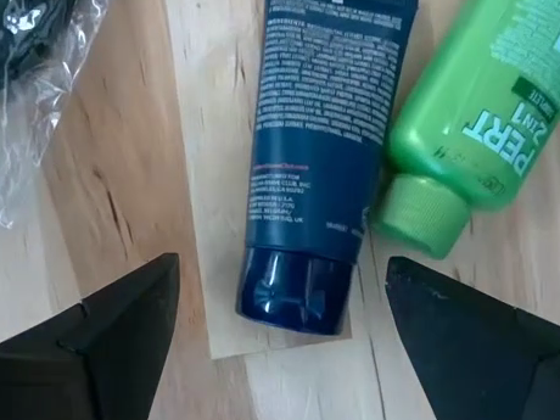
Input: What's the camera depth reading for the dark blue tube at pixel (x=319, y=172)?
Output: approx. 9.6 cm
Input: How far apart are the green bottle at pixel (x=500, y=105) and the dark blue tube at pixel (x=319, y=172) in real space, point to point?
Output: approx. 4.7 cm
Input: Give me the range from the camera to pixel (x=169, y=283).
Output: approx. 9.3 cm
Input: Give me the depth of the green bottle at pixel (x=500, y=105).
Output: approx. 10.0 cm
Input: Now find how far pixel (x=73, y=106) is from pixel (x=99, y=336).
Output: approx. 7.5 cm
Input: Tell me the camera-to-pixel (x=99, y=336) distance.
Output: approx. 6.1 cm
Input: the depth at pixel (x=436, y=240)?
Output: approx. 10.2 cm
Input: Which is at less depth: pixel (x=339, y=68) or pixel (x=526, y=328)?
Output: pixel (x=526, y=328)
